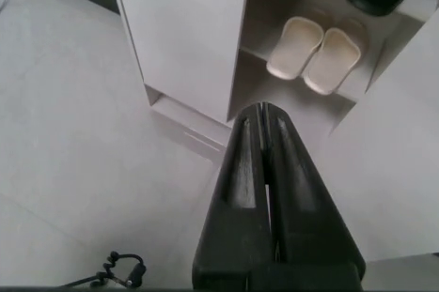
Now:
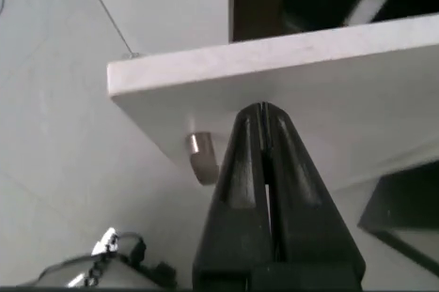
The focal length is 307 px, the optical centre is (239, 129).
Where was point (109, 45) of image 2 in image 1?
[101, 63]
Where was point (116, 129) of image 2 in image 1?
[109, 135]
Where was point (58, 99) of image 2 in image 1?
[50, 112]
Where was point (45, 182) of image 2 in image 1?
[35, 192]
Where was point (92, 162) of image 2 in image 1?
[86, 169]
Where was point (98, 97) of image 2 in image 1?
[91, 108]
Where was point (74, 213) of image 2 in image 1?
[66, 221]
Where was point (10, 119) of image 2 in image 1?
out of view
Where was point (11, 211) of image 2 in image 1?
out of view
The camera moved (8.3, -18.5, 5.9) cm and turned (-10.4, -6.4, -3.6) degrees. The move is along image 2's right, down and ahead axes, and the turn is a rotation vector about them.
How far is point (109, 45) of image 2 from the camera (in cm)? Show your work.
Match in image 1: (101, 63)
Lens distortion: small
With the camera's turn undone = (101, 63) rotated by (10.4, 6.4, 3.6) degrees = (140, -2)
Parallax in y = -2 − 45 = -47 px
Pixels from centre = -2 − 129 = -131 px
Depth = (focal length × move down − pixels from centre × move ahead) / parallax = (307 × (-18.5) − (-131) × 5.9) / (-47) = (-5679.5 − (-772.9)) / (-47) = -4906.6 / (-47) = 104.4 cm
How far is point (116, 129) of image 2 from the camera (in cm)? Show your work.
Match in image 1: (109, 135)
Lens distortion: small
With the camera's turn undone = (109, 135) rotated by (10.4, 6.4, 3.6) degrees = (148, 73)
Parallax in y = 73 − 129 = -56 px
Pixels from centre = 73 − 129 = -56 px
Depth = (focal length × move down − pixels from centre × move ahead) / parallax = (307 × (-18.5) − (-56) × 5.9) / (-56) = (-5679.5 − (-330.4)) / (-56) = -5349.1 / (-56) = 95.5 cm
